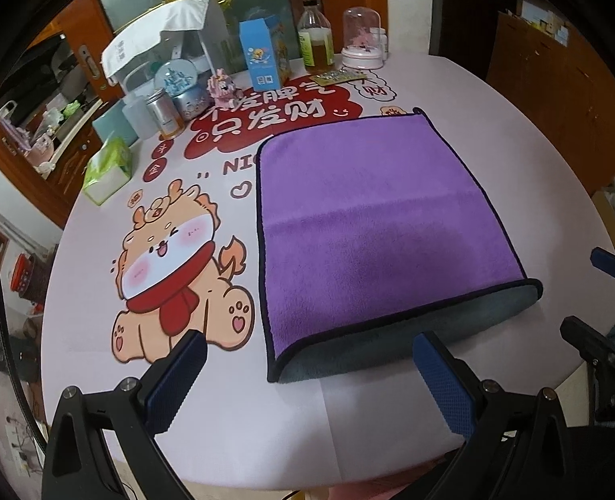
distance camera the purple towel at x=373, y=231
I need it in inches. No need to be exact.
10
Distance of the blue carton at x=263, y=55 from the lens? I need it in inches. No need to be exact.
15
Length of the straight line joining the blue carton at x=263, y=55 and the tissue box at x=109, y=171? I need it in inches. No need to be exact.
15
